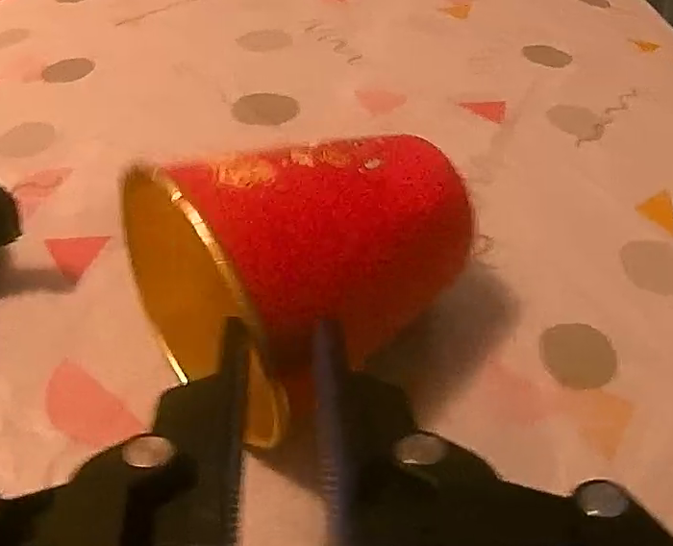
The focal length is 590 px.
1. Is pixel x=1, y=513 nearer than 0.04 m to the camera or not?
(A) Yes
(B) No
(B) No
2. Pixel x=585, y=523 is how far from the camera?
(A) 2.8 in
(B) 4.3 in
(A) 2.8 in
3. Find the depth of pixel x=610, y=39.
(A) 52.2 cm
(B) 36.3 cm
(B) 36.3 cm
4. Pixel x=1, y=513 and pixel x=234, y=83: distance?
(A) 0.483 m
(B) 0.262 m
(B) 0.262 m
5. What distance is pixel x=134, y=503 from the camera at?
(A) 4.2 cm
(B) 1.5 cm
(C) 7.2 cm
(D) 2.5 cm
(C) 7.2 cm
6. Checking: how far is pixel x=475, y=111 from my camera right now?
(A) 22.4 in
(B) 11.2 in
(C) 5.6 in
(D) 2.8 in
(B) 11.2 in
